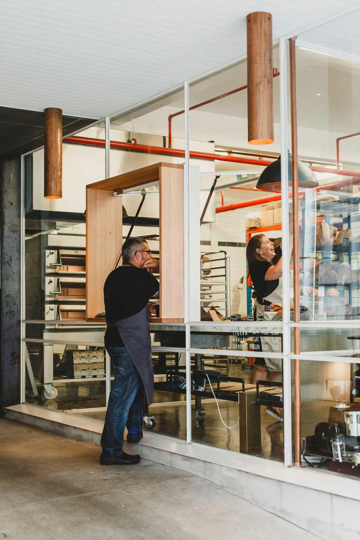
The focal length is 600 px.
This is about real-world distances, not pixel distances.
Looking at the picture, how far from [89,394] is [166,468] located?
1.78 meters

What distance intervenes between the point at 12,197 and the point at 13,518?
437 centimetres

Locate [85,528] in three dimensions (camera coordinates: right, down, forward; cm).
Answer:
(-52, 143, 331)

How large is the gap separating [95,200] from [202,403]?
2247 millimetres

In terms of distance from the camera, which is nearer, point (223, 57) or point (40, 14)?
point (40, 14)

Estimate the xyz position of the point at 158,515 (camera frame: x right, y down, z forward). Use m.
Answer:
(-0.13, 1.44, 3.53)

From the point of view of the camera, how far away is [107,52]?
4367mm

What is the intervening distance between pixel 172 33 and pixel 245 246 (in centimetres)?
951

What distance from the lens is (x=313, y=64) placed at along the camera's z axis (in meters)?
3.97

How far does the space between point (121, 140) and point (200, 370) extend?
2403 millimetres

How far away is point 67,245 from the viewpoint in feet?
20.9

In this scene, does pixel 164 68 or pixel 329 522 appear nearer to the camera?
pixel 329 522

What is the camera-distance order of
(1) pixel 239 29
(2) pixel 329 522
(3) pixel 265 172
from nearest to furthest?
(2) pixel 329 522 < (1) pixel 239 29 < (3) pixel 265 172

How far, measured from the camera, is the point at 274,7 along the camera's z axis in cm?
365

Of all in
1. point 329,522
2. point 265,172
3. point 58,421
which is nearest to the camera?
point 329,522

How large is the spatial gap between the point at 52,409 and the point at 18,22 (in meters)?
4.09

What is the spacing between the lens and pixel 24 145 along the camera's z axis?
6762mm

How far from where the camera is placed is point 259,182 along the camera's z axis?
16.5ft

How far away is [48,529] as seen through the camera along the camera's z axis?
331cm

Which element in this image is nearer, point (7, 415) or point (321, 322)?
point (321, 322)

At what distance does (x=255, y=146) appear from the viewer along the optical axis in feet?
15.7

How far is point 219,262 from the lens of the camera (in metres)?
5.93

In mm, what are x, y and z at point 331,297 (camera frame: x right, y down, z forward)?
(951, 170, 3760)
